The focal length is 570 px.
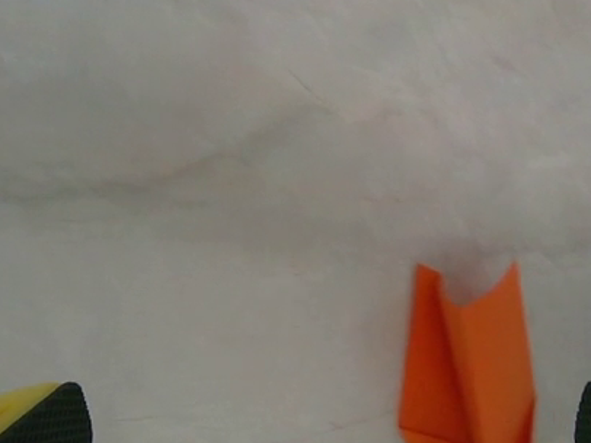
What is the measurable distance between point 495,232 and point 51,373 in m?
0.281

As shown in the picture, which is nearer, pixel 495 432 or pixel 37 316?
pixel 37 316

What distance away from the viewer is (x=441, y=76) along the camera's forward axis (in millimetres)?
401

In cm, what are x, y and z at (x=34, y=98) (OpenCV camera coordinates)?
(-12.2, -5.8, 27.0)

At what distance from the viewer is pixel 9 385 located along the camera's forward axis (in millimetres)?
237

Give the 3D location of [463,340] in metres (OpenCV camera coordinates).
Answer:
(0.092, 0.064, 0.310)

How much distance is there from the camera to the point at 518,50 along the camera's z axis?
17.83 inches

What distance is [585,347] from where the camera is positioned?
0.394 m

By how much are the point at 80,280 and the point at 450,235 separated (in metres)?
0.222

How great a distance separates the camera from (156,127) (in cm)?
29.4

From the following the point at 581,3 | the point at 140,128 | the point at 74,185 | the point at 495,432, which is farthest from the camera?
the point at 581,3

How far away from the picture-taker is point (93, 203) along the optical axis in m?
0.270

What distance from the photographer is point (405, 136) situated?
1.214ft

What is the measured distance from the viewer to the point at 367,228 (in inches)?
13.26

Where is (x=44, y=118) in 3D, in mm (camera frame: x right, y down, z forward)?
(-117, -48, 270)

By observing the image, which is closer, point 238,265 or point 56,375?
point 56,375

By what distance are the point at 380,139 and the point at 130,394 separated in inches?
8.14

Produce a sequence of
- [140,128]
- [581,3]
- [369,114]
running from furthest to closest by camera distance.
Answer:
1. [581,3]
2. [369,114]
3. [140,128]

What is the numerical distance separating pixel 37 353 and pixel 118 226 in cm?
6.4

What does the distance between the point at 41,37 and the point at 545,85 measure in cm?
37.6

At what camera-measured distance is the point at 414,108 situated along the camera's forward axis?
380 mm

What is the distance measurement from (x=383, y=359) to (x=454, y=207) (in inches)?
4.57

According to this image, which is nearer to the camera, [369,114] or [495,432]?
[495,432]
